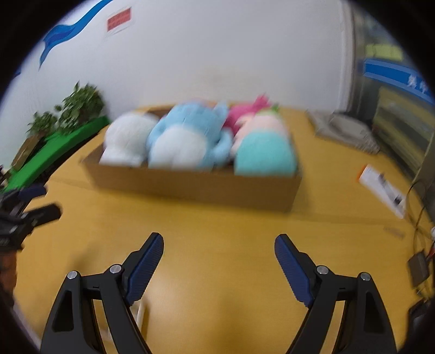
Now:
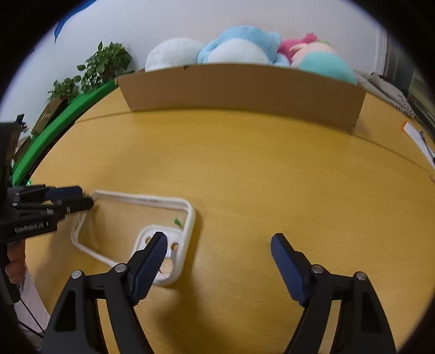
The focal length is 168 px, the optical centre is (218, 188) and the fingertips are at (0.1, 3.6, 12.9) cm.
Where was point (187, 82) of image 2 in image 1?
[133, 177]
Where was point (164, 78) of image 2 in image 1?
[116, 170]
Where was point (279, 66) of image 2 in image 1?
[210, 167]
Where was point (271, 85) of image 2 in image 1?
[203, 187]
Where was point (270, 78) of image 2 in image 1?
[200, 181]
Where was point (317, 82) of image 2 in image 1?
[245, 181]
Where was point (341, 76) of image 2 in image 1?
[271, 169]
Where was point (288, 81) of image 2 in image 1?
[218, 183]
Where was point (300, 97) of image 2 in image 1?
[230, 195]
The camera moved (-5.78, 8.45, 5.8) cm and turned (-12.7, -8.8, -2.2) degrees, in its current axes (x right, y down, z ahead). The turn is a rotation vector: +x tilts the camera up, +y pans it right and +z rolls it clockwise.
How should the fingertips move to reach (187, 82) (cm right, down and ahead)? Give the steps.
Same point in image 1: (133, 177)
Lens distortion: too large to triangulate
Estimated depth: about 22.7 cm
Right of the camera: about -5.0 cm
Down from the camera: about -17.0 cm
Offset = (right, down, depth) - fingertips = (-5.0, -17.0, 22.7) - (0.1, 3.6, 12.9) = (-5.1, -20.6, 9.8) cm
Would the fingertips close on that exact spot? no
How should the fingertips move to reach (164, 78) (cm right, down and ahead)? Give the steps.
Same point in image 1: (116, 170)
Lens distortion: too large to triangulate
Estimated depth: about 23.1 cm
Right of the camera: about -9.3 cm
Down from the camera: about -18.7 cm
Offset = (right, down, depth) - fingertips = (-9.3, -18.7, 23.1) - (0.1, 3.6, 12.9) = (-9.4, -22.3, 10.2) cm
Would the fingertips close on that exact spot? no
